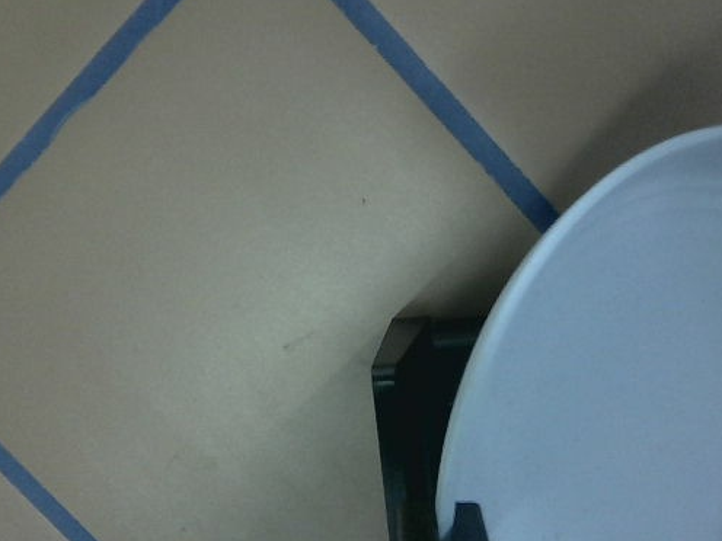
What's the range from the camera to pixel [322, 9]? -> I'd estimate 25.2 cm.
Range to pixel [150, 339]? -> I'd say 27.6 cm.
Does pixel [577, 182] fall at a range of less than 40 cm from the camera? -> yep
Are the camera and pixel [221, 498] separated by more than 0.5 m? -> nope
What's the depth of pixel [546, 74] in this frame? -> Roughly 24.5 cm from the viewpoint.
